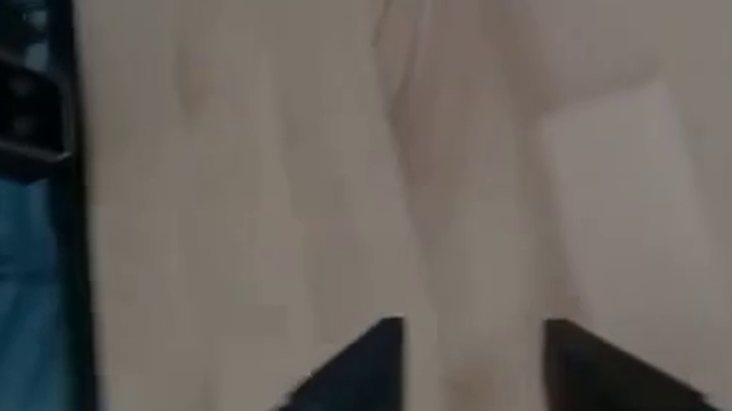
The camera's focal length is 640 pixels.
Q: How far is the point at <501, 83> from where the picture was taken (m)? Roughly is fine.
A: Close to 0.22 m.
Q: Tell me how far into the scene the point at <495, 202> sits, measured from the camera. [m] Roughly is fine.
A: 0.21 m, roughly.
Q: What's the distance from my viewpoint to the point at <319, 74> (m)? Roughly is fine.
A: I'd estimate 0.26 m.
